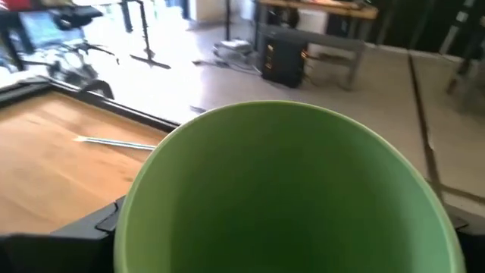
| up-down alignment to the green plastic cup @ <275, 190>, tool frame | down 7 millimeters |
